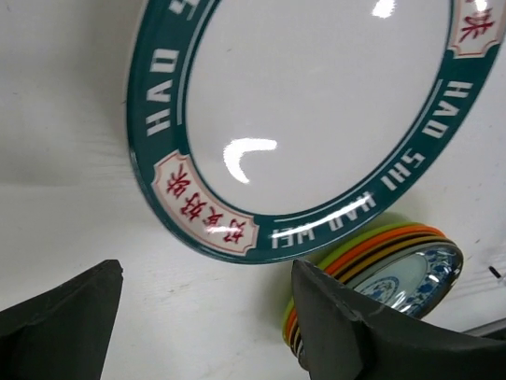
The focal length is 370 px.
To be in line with the teal-rimmed plate at pixel x=290, y=119, the fingertips should slide 4.2cm right.
In the pointing direction, the distance still to close between the jaws and the teal-rimmed plate at pixel x=290, y=119 is 7.3cm.
